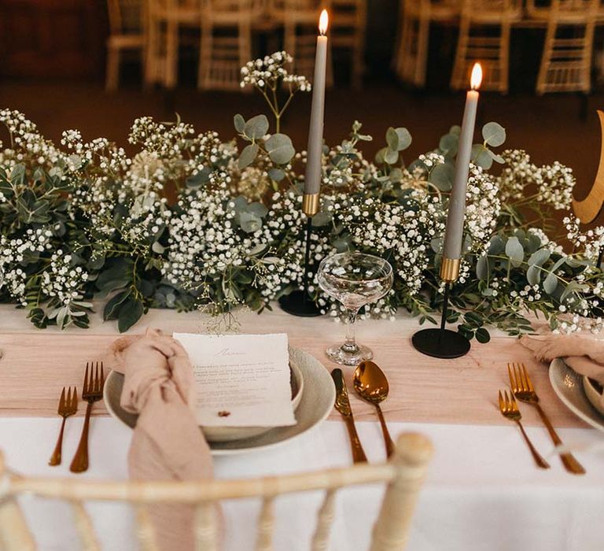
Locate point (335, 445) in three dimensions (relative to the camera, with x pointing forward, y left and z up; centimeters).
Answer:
(107, -5, -25)

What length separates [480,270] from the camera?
4.72ft

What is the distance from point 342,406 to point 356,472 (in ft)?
1.62

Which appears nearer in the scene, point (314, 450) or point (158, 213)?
point (314, 450)

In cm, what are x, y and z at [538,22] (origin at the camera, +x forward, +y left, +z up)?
(557, -182, 195)

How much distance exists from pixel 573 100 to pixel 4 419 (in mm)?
5569

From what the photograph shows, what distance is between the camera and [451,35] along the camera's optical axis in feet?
19.4

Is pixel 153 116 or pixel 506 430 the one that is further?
pixel 153 116

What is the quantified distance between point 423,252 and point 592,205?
36cm

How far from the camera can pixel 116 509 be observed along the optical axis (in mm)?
941

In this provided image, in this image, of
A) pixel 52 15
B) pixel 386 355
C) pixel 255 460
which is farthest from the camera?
pixel 52 15

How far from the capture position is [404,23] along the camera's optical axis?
6.00 meters

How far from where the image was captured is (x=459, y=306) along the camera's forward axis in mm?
1492

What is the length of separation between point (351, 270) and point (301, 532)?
21.1 inches

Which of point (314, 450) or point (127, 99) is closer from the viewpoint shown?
point (314, 450)

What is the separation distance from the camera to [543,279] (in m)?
1.44

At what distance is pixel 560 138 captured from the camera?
4.93 m

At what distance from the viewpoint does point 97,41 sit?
607 centimetres

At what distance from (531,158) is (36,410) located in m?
4.06

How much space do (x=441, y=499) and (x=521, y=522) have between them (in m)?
0.12

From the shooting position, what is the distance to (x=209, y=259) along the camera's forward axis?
1432mm

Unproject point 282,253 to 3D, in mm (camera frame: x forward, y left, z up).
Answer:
(1524, 41, 46)

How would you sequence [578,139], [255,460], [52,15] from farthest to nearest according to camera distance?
[52,15] → [578,139] → [255,460]
